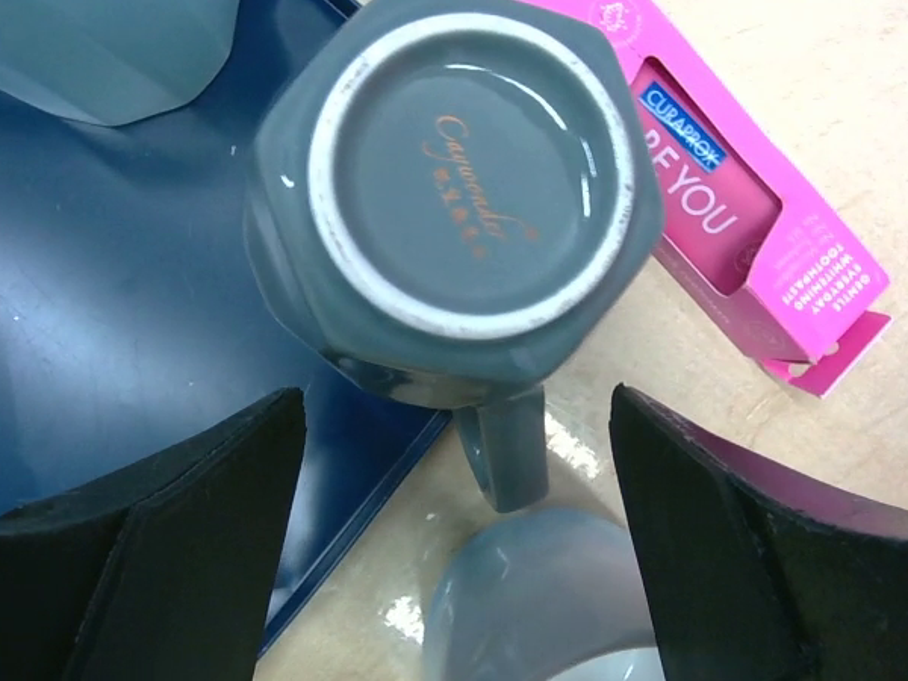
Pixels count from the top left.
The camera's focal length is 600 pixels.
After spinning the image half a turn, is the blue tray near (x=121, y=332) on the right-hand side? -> yes
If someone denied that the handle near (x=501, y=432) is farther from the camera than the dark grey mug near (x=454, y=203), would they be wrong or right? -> wrong
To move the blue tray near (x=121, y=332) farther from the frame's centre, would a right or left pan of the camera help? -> right
